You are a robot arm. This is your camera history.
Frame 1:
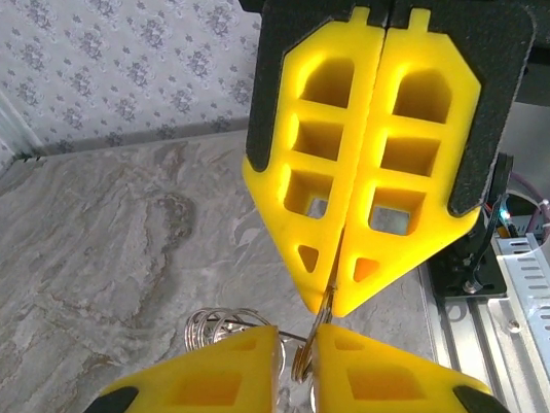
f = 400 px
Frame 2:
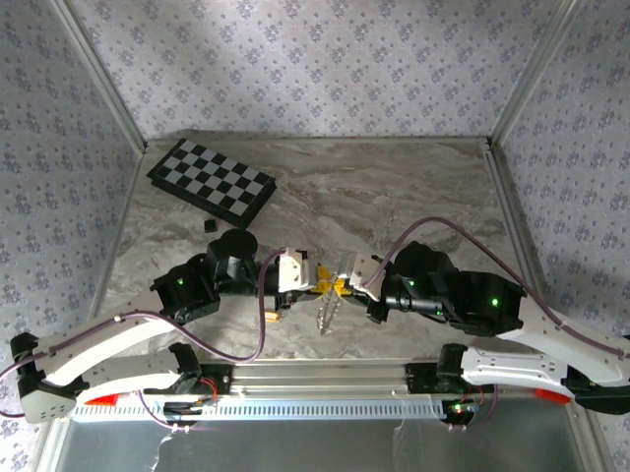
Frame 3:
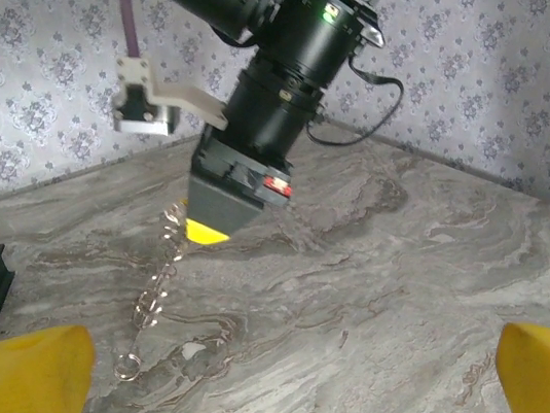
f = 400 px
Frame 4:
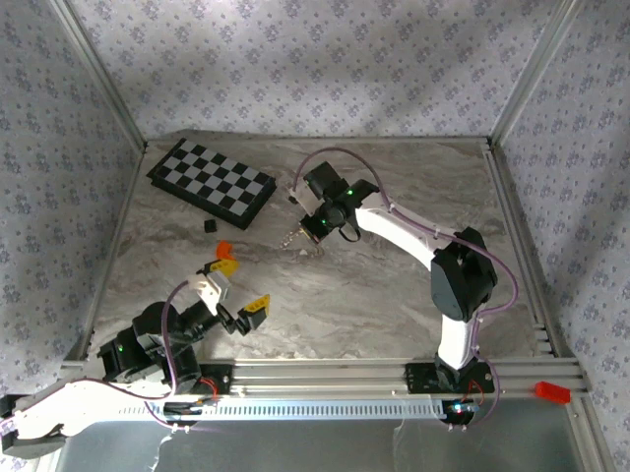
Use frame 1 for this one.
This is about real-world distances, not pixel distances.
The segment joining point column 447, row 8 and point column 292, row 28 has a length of 1.2 inches.
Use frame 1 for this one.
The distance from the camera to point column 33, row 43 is 27.4 inches.
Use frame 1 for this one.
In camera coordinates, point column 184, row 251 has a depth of 21.0 inches.
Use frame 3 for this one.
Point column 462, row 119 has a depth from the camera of 30.7 inches.
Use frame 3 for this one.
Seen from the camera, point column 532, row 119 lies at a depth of 27.2 inches.
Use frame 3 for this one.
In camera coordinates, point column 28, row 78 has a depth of 23.6 inches.
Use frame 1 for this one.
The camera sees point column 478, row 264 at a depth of 16.2 inches.
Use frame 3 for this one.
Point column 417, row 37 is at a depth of 30.8 inches.
